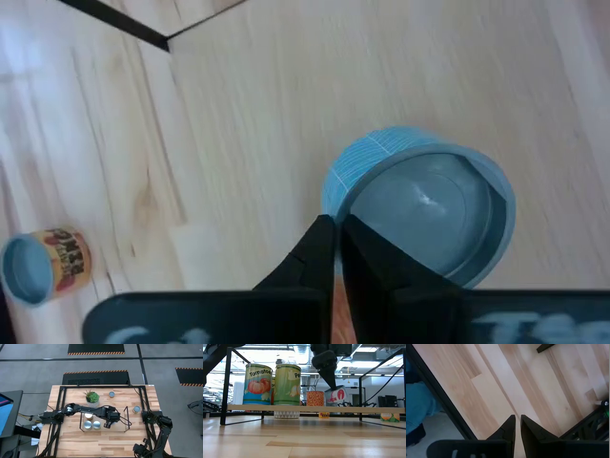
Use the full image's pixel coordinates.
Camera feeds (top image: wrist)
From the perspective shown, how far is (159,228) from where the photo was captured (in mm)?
264

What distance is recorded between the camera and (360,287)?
79mm

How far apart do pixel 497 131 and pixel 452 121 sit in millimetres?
26

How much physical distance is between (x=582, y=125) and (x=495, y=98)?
0.047 meters

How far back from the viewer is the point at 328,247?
0.078 metres

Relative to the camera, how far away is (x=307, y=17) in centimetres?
21.3

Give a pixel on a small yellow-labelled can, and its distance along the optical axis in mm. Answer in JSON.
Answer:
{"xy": [43, 268], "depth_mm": 270}

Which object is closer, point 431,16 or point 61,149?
point 431,16

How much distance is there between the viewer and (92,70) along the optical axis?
281 mm

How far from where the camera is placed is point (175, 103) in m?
0.252

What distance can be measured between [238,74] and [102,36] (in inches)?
5.89

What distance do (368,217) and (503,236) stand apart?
53 millimetres

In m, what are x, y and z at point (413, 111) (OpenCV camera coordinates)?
(0.068, -0.041, 0.197)

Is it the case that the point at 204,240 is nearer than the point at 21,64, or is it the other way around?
the point at 204,240

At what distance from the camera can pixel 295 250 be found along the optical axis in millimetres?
78

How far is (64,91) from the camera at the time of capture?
0.954 ft

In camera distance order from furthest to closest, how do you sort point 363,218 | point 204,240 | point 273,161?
1. point 204,240
2. point 273,161
3. point 363,218

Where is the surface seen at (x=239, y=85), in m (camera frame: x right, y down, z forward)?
(-0.052, -0.067, 0.233)
